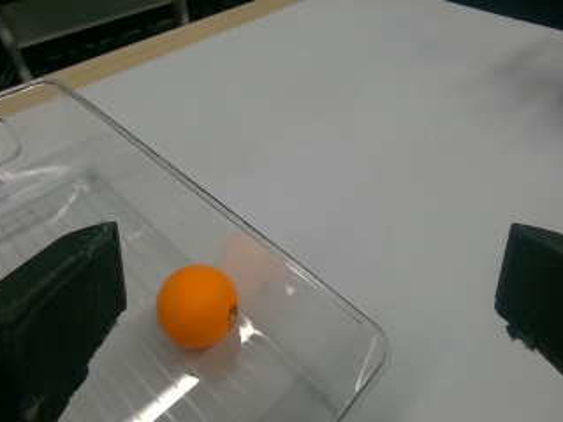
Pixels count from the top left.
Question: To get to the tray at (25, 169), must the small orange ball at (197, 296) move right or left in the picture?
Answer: Left

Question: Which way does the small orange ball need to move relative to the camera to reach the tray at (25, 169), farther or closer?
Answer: Farther

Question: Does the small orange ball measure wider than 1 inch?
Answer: Yes

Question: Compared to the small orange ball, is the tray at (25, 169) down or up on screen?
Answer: Up

